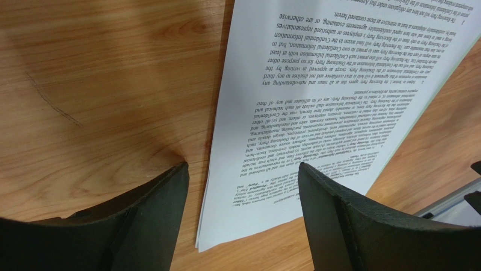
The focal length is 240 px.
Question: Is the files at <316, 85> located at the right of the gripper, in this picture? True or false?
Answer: true

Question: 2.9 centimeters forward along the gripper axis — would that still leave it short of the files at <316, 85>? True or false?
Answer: true

